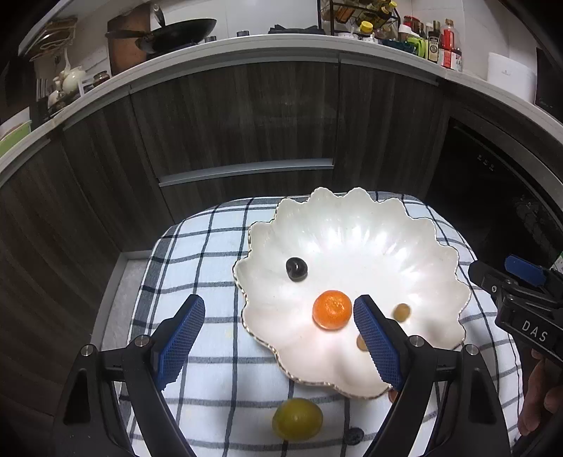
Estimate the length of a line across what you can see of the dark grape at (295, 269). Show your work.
Physical size ≈ 2.7 cm
Endpoints: (286, 271), (307, 267)
Size in the image = √((307 - 286)² + (271 - 267)²) = 21 px
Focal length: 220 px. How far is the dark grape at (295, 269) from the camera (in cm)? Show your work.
Distance = focal length × physical size / size in the image = 220 × 2.7 / 21 = 28.3 cm
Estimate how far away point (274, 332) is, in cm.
20.9
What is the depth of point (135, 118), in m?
0.460
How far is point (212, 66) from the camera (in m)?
0.400
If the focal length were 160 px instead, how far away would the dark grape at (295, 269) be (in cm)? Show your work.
Distance = focal length × physical size / size in the image = 160 × 2.7 / 21 = 20.6 cm
